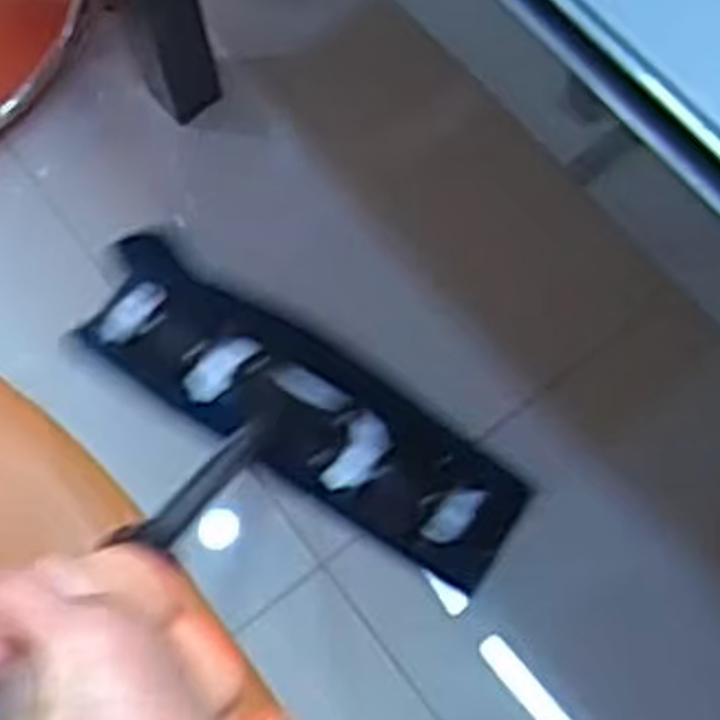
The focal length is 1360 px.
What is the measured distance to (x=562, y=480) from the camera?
1.30 m

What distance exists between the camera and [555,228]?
4.191 ft

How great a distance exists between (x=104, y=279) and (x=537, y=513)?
1.566 ft

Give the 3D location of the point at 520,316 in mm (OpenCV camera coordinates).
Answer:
(154, -42, 1312)

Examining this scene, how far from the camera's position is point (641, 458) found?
49.88 inches

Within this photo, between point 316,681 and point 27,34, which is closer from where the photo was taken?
point 316,681

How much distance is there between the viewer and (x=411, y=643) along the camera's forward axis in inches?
49.22

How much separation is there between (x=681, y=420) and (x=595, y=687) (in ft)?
0.93

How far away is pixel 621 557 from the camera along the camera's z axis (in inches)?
51.08

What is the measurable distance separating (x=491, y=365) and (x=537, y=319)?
0.07 meters

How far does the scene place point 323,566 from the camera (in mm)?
1260

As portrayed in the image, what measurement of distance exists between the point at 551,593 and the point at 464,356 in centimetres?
23.9

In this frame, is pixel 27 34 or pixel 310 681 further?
pixel 27 34

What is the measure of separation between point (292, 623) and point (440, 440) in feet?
0.70

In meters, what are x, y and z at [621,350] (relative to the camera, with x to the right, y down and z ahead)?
(0.240, -0.010, 1.248)

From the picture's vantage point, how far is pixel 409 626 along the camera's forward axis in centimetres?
125.1

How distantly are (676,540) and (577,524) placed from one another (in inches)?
3.61

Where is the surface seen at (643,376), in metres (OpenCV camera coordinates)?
(0.258, 0.014, 1.243)

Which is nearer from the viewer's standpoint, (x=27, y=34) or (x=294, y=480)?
(x=294, y=480)

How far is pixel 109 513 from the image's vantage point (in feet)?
2.64

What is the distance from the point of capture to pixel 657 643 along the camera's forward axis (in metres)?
1.31
